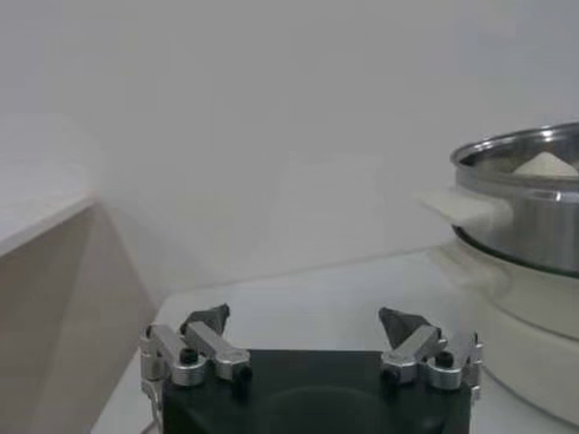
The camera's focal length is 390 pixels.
Along the viewing direction, how far away is pixel <502, 76> in centimetres? Roughly is fine. 62
Along the viewing direction, how far away is pixel <133, 322> in centimetres? Roughly is fine. 73
Along the viewing direction, how far away is pixel <564, 315> in centimetres? Roughly is fine. 30
Along the viewing direction, how far away is pixel <165, 17> in centimetres? Roughly is fine. 58
Along the viewing direction, how far away is pixel <515, 370> in centimetres? Roughly is fine. 35
Along the viewing direction, how far away is pixel <258, 328> in centimetres? Roughly is fine. 55
How far from the camera would you say pixel <487, 281> is in centimetres? Roughly is fine. 34
